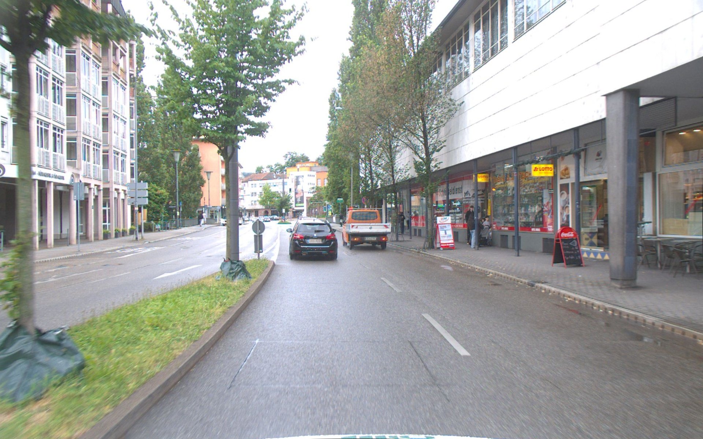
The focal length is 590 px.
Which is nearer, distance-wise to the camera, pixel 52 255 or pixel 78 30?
pixel 78 30

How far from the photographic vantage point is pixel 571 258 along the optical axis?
1654 cm

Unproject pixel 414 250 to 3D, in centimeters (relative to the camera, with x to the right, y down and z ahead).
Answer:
(267, 151, 2764)

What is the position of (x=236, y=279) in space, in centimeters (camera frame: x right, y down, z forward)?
(-264, 133, 1294)

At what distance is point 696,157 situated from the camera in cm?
1714

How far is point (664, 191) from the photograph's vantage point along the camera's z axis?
1703 cm

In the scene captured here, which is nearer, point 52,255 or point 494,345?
point 494,345

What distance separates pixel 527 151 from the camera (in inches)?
911

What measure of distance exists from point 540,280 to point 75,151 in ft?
120

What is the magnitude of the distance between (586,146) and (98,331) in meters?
17.0

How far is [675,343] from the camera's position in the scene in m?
7.51

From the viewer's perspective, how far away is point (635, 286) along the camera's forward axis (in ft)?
39.5

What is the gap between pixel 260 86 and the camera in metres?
12.7

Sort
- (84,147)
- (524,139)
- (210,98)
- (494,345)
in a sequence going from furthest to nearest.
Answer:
(84,147) > (524,139) > (210,98) > (494,345)

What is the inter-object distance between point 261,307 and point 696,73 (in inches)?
345

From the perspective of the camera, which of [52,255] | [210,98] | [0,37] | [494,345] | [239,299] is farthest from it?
[52,255]

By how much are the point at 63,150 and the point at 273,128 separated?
27792 mm

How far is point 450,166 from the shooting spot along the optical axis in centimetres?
2919

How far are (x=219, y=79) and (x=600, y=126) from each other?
1068 cm

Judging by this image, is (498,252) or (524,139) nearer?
(524,139)

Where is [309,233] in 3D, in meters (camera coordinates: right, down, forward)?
(-1.70, 0.59, 20.96)

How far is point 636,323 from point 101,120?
140 feet

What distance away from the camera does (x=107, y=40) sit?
5398 millimetres
